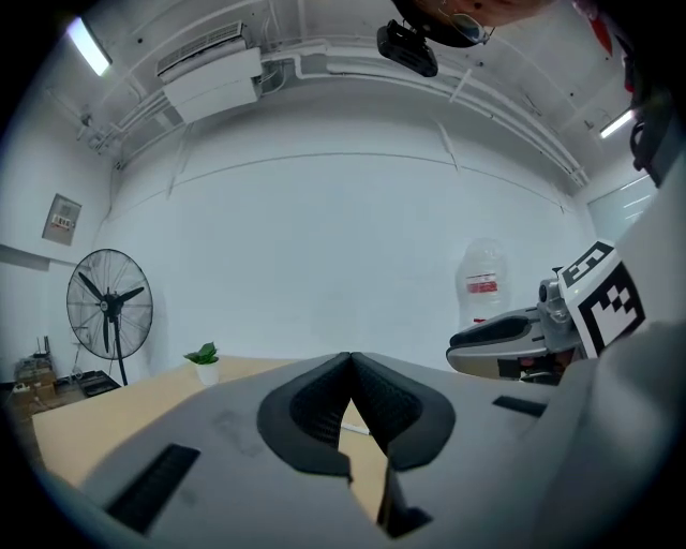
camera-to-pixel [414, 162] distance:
1.057 m
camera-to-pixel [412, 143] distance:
1.099 m
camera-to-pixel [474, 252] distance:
0.781 m
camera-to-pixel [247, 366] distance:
0.664 m
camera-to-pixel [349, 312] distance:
0.860 m
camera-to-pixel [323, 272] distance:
0.884 m
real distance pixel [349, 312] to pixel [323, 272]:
0.262 m
